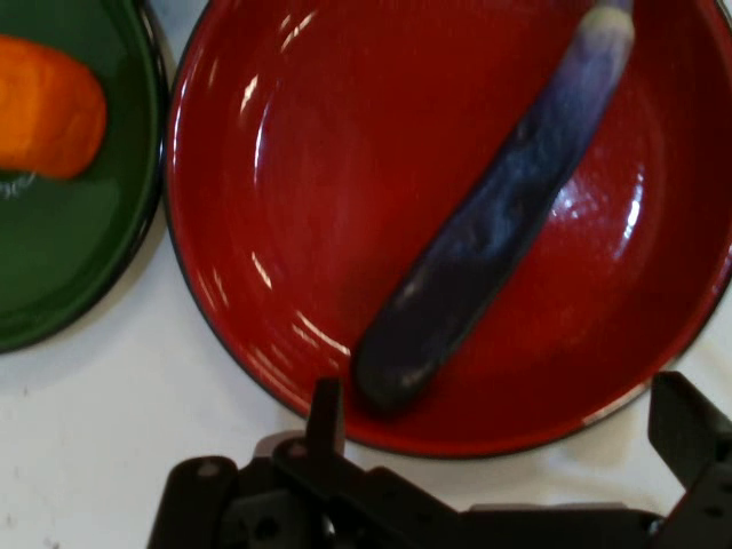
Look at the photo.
How far off is the spot at pixel x=349, y=256 from whoever took this picture? (in millimetres) Digits only. -> 329
Find the depth of the green plate seen at x=68, y=263. (in millimetres) Digits only. -> 355
Estimate the true distance between the spot at pixel x=429, y=261 and the green plate seen at x=68, y=263. (in millimetres) Digits only. -> 190
Please report the distance between the lens and the spot at pixel x=32, y=184. (in millimetres) Digits only. -> 359
Estimate depth: the spot at pixel x=196, y=325. (in millimetres) Digits only. -> 347
Can you tell how far the spot at pixel x=390, y=300 is from the camera? (in millimetres) Digits only. -> 298
camera to the spot at pixel x=299, y=230 distance pls
(in millimetres) Digits only. -> 332
What's the distance to the spot at pixel x=429, y=261 from the camera position? (in millimetres) Digits only. -> 292
